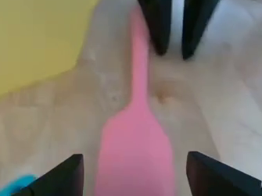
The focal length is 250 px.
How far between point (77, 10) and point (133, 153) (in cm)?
8.0

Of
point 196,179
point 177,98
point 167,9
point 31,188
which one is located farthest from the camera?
point 167,9

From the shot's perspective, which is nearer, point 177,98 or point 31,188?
point 31,188

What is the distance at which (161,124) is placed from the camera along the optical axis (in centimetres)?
14.8

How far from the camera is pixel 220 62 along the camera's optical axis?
215 mm

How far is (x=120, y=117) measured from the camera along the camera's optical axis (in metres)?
0.14

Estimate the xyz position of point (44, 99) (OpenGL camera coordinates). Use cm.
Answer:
(-5.0, -0.1, -14.1)

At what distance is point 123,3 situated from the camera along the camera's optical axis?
0.25 m

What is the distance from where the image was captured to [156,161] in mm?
127

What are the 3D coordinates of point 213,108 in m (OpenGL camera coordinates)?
(0.054, -0.008, -0.172)

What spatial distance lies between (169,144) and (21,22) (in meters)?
0.10

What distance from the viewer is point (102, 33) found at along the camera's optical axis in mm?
205

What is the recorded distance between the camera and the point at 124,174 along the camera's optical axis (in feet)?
0.39

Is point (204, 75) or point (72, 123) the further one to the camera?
point (204, 75)

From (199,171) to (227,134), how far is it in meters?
0.07

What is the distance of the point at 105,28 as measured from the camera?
0.21 metres

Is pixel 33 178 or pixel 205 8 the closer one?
pixel 33 178

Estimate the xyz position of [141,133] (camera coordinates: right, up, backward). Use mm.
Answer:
(6, -19, -138)

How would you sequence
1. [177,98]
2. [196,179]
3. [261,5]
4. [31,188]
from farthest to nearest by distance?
[261,5] → [177,98] → [196,179] → [31,188]

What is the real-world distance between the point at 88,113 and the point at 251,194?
0.308 feet

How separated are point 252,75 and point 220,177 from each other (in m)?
0.15

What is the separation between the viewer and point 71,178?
8.0cm
